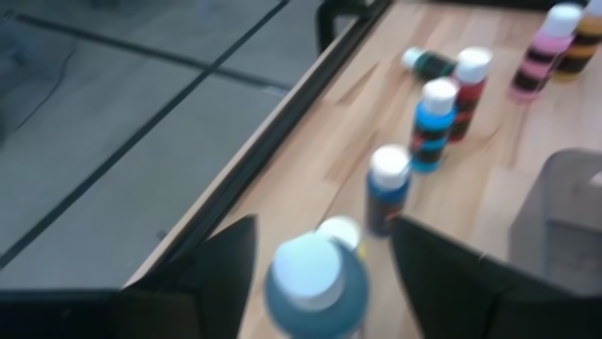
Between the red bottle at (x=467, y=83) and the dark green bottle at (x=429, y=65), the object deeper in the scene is the dark green bottle.
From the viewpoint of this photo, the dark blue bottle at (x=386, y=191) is 23 centimeters away.
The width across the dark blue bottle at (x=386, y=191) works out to 3 centimeters.
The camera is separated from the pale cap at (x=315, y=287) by 12 centimeters.
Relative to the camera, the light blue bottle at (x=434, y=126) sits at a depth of 27 centimeters.
